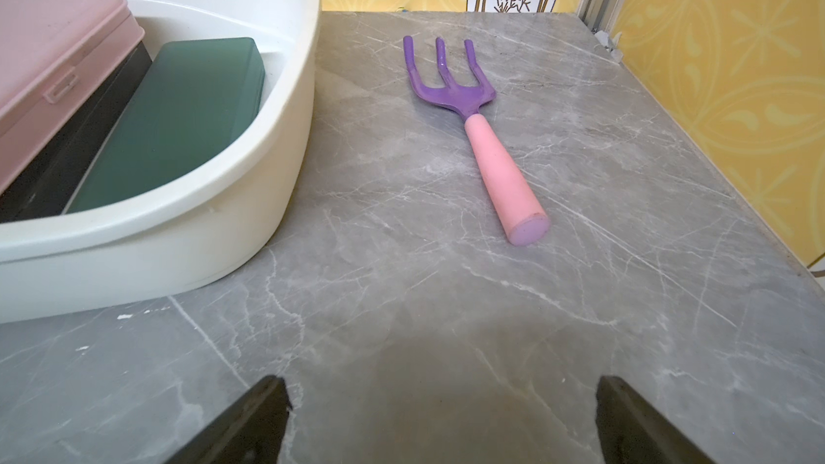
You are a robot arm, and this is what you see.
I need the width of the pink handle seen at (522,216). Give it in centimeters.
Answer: 2.3cm
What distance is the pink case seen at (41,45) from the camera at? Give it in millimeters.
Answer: 197mm
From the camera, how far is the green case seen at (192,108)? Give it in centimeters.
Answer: 21.7cm
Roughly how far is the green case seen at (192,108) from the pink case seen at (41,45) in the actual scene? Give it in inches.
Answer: 3.3in
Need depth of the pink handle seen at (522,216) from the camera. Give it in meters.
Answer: 0.191m
